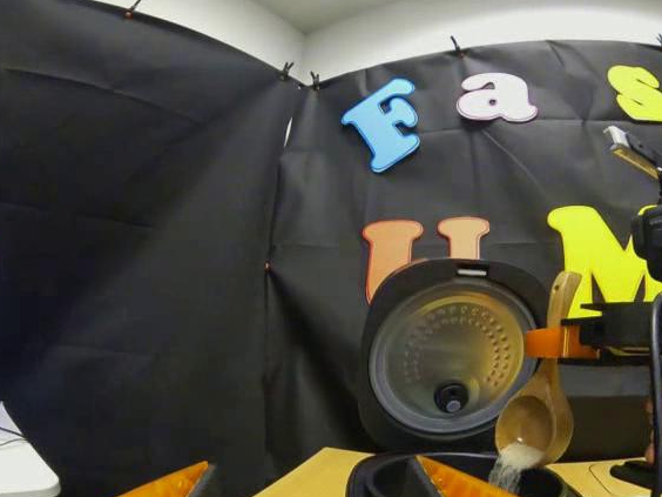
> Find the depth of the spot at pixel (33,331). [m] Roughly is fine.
approx. 0.55 m
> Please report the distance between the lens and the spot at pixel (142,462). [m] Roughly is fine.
approx. 0.63 m
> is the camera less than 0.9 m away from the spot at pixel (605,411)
yes
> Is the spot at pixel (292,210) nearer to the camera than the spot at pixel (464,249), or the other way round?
the spot at pixel (464,249)
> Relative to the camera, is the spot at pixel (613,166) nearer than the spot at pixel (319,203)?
yes
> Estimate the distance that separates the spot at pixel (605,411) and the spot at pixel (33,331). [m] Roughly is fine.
approx. 1.17 m
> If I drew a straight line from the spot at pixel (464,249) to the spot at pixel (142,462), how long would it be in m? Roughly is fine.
approx. 0.93 m
